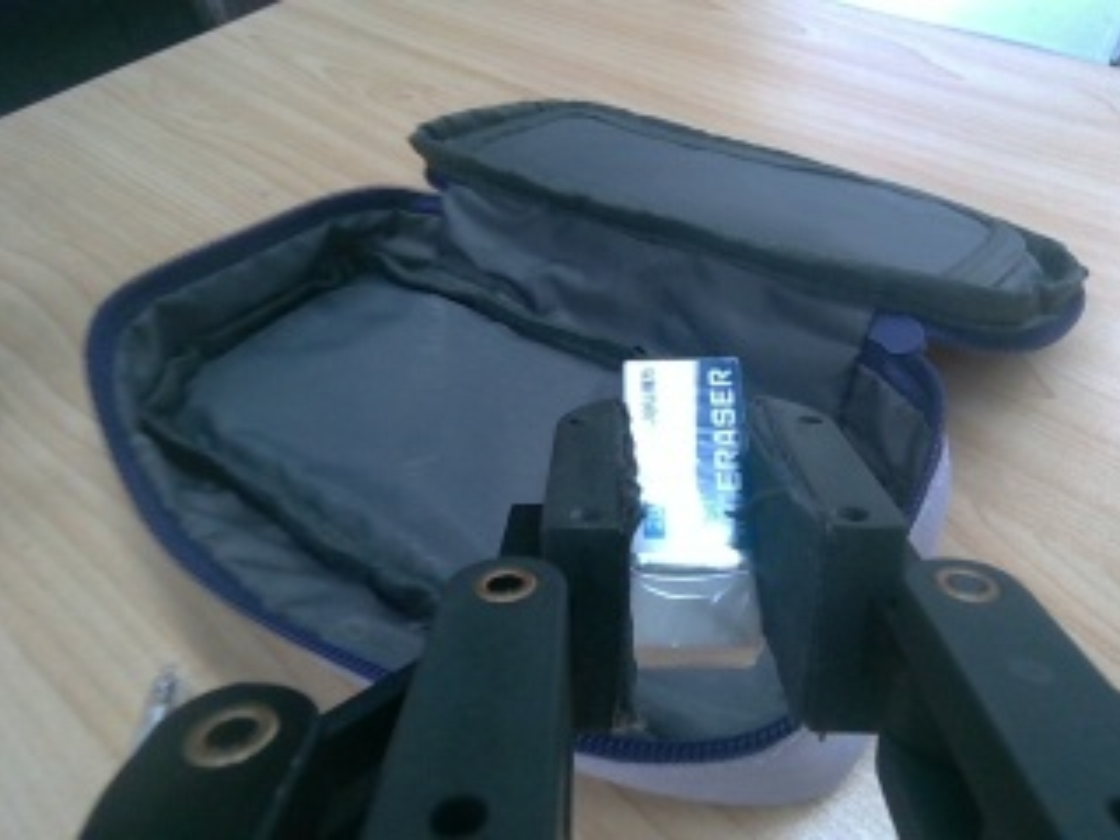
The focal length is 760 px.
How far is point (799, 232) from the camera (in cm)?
21.1
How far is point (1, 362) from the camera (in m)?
0.26
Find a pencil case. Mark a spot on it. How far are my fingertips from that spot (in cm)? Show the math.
Where the fingertips would meet: pixel (685, 463), depth ≈ 11.2 cm
Pencil case: pixel (344, 362), depth ≈ 23.5 cm
Forward = object depth − fingertip depth = 23.5 − 11.2 = 12.3 cm
Right of the fingertips ≈ -9.6 cm
Down from the fingertips ≈ -2.4 cm
Total distance = √(forward² + right² + down²) = √(12.3² + (-9.6)² + (-2.4)²) = 15.8 cm
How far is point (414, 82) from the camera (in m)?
0.38
